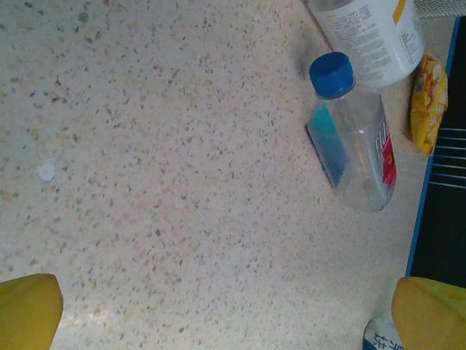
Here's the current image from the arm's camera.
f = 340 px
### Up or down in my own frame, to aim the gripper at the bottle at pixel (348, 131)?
down

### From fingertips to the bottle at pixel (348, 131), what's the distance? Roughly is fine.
21 cm

